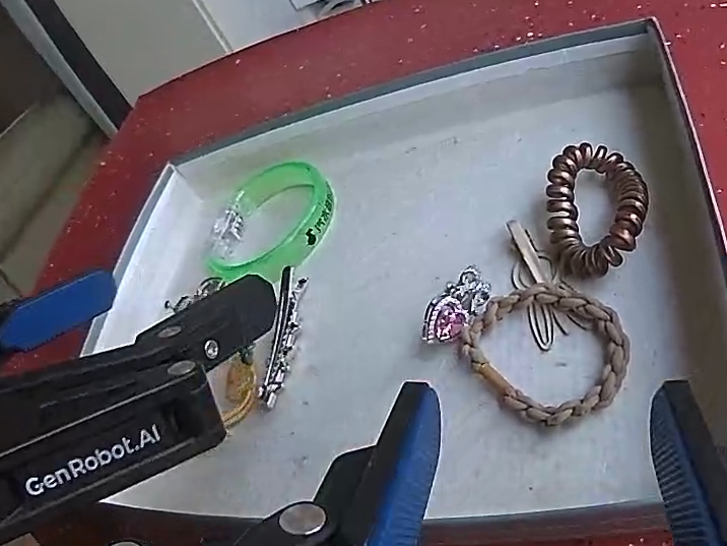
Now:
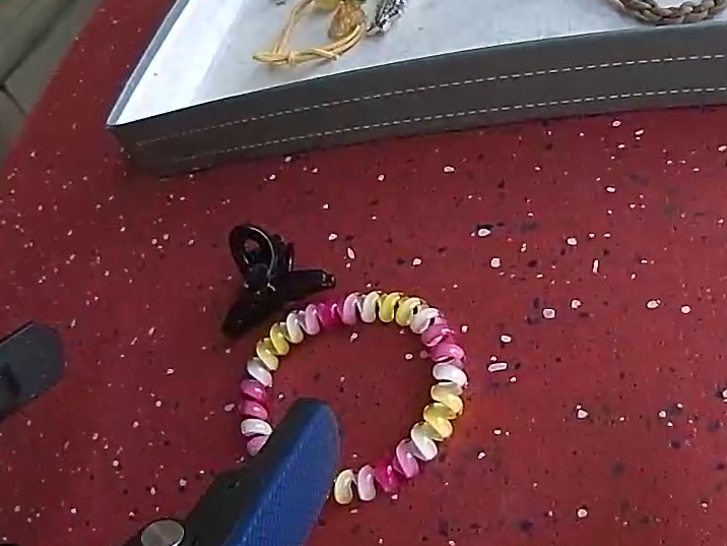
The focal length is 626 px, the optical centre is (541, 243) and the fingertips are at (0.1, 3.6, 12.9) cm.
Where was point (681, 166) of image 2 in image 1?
out of view
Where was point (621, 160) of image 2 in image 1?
out of view
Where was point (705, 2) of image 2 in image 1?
[588, 396]
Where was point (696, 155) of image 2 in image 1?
out of view
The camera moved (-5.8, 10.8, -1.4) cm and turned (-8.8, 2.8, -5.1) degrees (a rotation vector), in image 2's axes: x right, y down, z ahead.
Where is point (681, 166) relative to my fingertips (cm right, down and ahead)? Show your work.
Same point in image 1: out of view, so can't triangulate
Depth ≈ 19.2 cm
Right of the camera = (x − centre x) × depth / focal length = (681 − 541) × 19.2 / 626 = 4.3 cm
Down from the camera = (y − centre y) × depth / focal length = (166 − 243) × 19.2 / 626 = -2.4 cm
Offset = (right, down, depth) − fingertips = (4.3, -2.4, 19.2) − (0.1, 3.6, 12.9) = (4.2, -6.0, 6.3) cm
Between the fingers? no
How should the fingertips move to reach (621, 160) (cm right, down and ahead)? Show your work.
Same point in image 1: out of view, so can't triangulate
Depth ≈ 19.7 cm
Right of the camera = (x − centre x) × depth / focal length = (621 − 541) × 19.7 / 626 = 2.5 cm
Down from the camera = (y − centre y) × depth / focal length = (160 − 243) × 19.7 / 626 = -2.6 cm
Offset = (right, down, depth) − fingertips = (2.5, -2.6, 19.7) − (0.1, 3.6, 12.9) = (2.4, -6.2, 6.8) cm
Between the fingers? no
